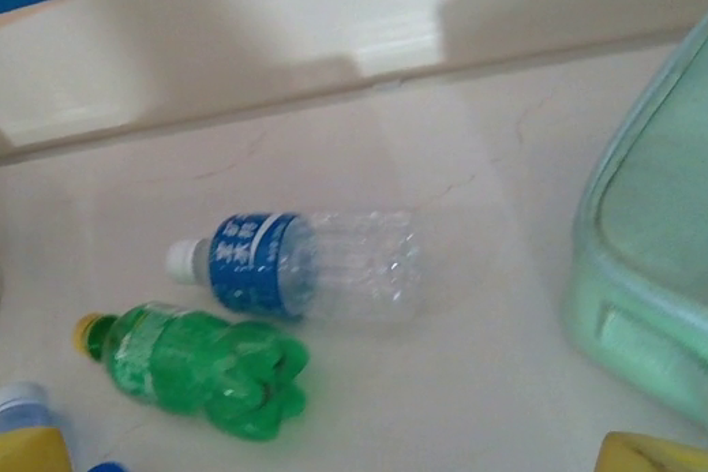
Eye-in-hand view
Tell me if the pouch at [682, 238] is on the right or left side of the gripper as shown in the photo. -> right
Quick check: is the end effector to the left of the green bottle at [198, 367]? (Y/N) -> N
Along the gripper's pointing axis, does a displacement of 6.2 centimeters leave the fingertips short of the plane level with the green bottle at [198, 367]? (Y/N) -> Y
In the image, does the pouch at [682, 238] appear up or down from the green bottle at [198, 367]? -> up
